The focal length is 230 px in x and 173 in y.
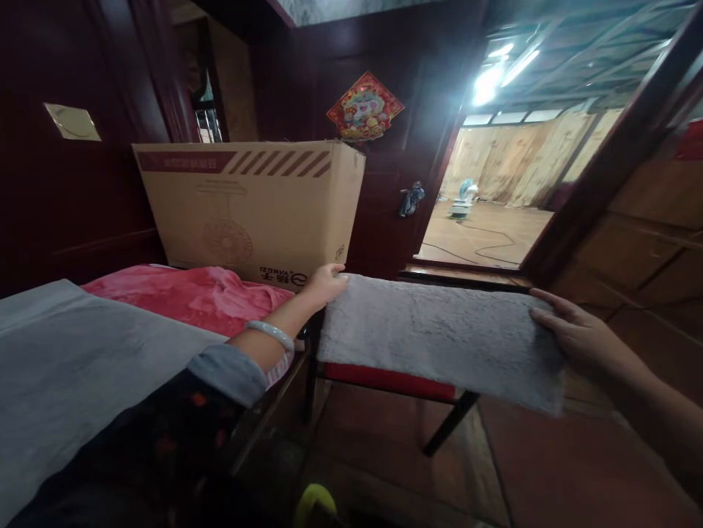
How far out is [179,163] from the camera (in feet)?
1.78

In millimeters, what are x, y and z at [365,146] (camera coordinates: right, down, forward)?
(75, -973, 1536)

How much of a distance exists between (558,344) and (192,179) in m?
0.82

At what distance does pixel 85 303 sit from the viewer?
1.537 feet

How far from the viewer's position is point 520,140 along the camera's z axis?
16.246 feet

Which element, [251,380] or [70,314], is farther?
[70,314]

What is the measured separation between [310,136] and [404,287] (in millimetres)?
1628

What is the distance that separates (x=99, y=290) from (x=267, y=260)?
505mm

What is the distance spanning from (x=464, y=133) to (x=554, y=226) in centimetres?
456.9

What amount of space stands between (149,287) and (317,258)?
489mm

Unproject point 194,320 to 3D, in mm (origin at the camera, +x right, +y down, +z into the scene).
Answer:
(-367, 176, 493)

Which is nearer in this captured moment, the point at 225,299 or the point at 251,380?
the point at 251,380

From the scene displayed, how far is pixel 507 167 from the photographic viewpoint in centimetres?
584.0

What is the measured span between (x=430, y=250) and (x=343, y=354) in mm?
2554

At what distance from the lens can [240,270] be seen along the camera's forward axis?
690 mm

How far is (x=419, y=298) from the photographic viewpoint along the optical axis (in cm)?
38.1

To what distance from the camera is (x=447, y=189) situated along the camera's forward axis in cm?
627.3

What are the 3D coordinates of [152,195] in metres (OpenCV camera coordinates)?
(-0.596, -0.273, 0.610)

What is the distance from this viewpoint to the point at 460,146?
5.43 metres

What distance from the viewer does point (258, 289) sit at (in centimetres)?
63.2
